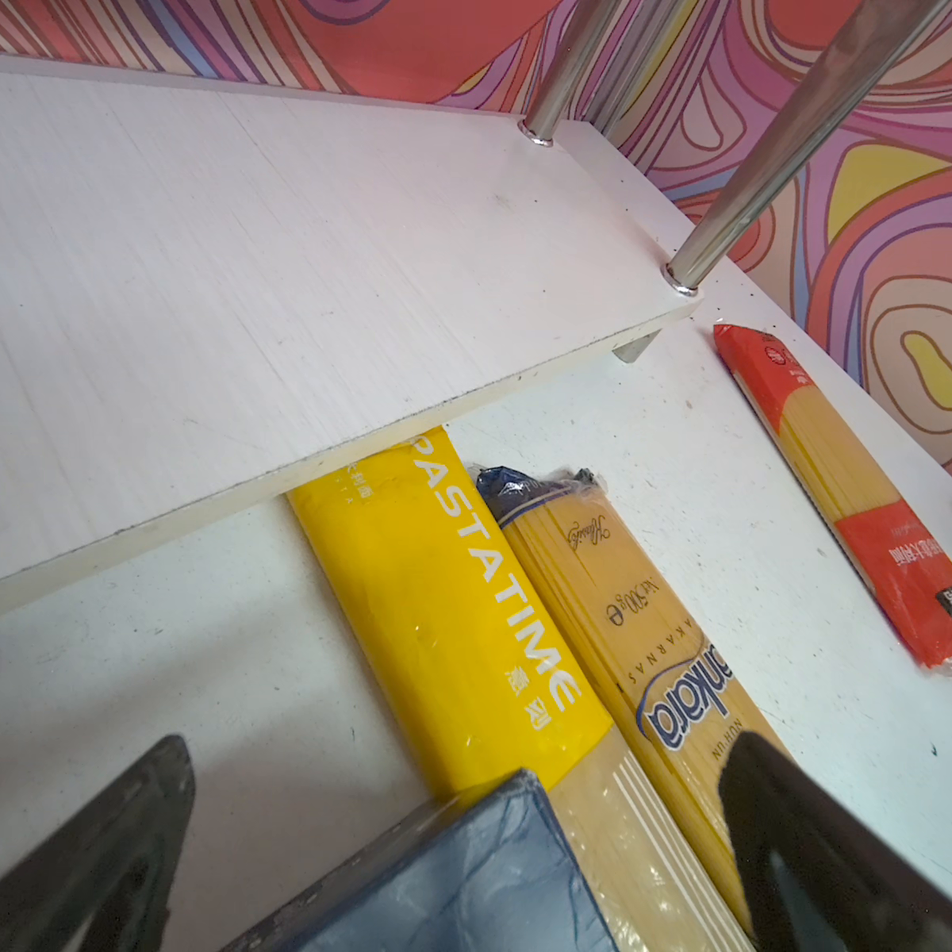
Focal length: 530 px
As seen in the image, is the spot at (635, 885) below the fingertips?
Yes.
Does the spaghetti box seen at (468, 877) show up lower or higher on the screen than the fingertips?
The spaghetti box seen at (468, 877) is lower in the picture.
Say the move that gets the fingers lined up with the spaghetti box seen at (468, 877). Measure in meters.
To face the spaghetti box seen at (468, 877) head-on, the hand should translate 0.004 meters to the right and 0.042 meters down.
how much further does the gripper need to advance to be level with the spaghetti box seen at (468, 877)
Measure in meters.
Moving straight along its axis, the tool tip reaches the level of the spaghetti box seen at (468, 877) after 0.006 meters.
